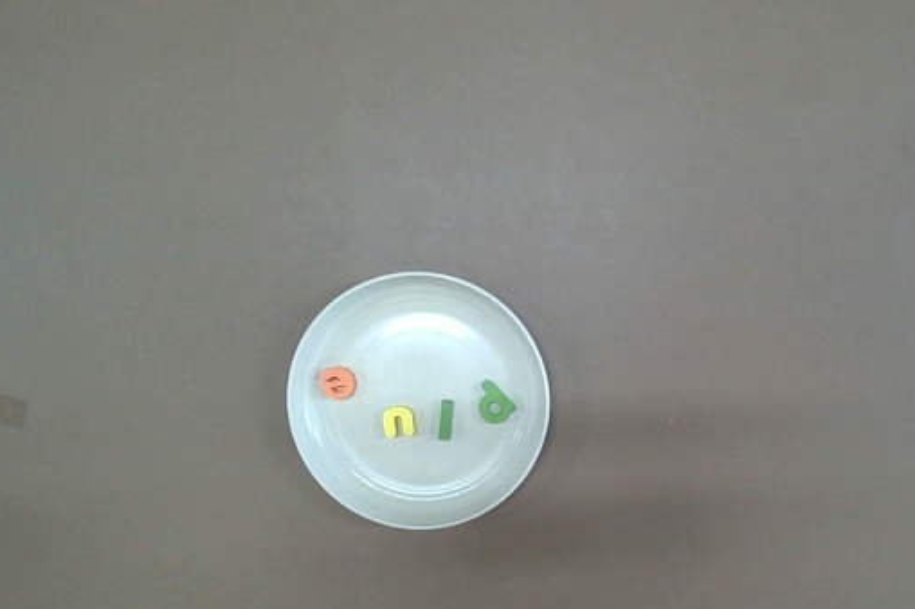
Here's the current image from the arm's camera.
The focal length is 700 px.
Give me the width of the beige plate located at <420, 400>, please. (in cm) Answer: Roughly 19.9 cm
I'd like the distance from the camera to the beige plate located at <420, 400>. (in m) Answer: Roughly 0.549 m
